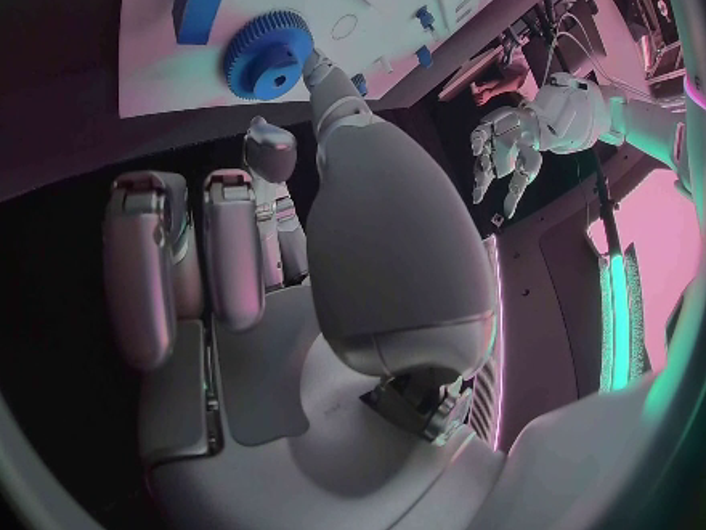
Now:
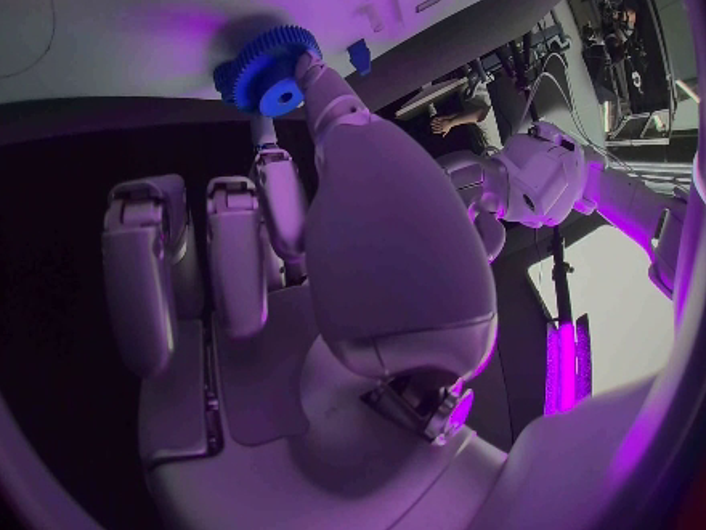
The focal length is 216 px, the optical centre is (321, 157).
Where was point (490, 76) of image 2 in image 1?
[523, 39]
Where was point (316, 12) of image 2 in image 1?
[405, 37]
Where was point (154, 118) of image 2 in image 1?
[300, 117]
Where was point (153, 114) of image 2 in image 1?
[301, 114]
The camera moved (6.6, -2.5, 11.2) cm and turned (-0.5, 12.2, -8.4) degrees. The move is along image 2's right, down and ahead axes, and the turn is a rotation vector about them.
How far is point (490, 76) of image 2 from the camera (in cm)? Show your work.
Same point in image 1: (523, 39)
Lens distortion: too large to triangulate
Depth: about 104.8 cm
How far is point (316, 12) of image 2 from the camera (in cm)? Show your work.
Same point in image 1: (405, 37)
Lens distortion: too large to triangulate
Depth: about 13.2 cm
